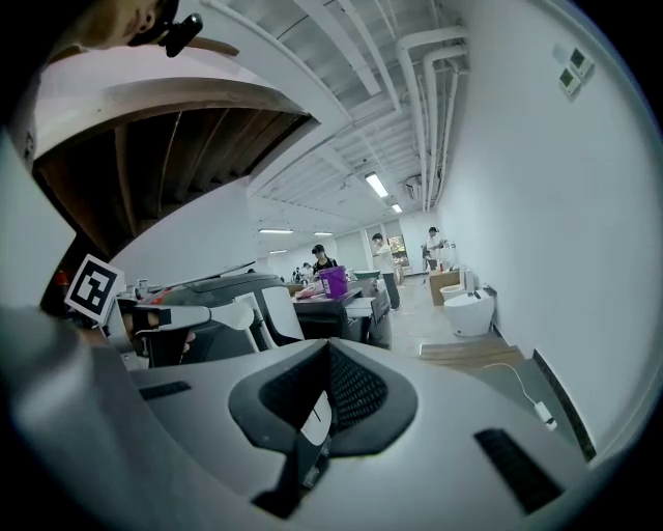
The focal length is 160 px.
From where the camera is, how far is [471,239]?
2091 millimetres

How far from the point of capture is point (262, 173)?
1773 millimetres

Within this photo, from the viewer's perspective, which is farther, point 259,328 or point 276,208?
point 276,208

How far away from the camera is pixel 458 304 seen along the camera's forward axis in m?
1.665

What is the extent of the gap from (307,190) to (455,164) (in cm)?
273.8

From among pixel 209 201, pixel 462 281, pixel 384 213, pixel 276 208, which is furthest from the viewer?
pixel 384 213

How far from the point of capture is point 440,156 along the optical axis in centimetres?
199.7

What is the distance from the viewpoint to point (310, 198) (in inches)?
136.78

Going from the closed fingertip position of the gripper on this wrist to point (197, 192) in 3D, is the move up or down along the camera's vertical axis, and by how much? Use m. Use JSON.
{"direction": "up", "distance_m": 0.798}

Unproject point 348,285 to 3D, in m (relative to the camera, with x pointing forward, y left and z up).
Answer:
(1.168, -0.124, -0.174)

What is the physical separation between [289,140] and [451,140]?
7.338ft

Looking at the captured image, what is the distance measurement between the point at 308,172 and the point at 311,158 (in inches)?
15.10

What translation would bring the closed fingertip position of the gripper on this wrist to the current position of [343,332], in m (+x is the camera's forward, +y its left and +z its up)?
(0.658, -0.065, -0.306)

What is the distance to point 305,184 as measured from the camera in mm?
2783

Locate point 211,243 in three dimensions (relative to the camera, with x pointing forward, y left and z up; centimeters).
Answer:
(148.0, 133.6, 21.7)

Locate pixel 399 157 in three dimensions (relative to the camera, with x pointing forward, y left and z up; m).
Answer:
(2.365, -1.202, 1.892)

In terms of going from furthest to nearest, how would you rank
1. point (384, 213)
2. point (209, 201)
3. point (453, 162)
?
point (384, 213) → point (453, 162) → point (209, 201)

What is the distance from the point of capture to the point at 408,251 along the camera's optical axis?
4885mm

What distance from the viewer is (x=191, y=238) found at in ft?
4.188

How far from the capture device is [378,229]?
5.149m

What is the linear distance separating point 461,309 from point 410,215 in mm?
3941

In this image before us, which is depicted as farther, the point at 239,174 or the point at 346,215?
the point at 346,215

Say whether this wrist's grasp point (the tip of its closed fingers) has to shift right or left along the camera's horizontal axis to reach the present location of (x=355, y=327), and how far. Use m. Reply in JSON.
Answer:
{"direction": "right", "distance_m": 0.134}

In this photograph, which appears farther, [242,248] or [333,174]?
[333,174]

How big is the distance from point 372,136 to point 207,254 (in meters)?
2.540

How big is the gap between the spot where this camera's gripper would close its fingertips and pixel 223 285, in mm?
430

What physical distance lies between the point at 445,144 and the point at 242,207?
2.840m
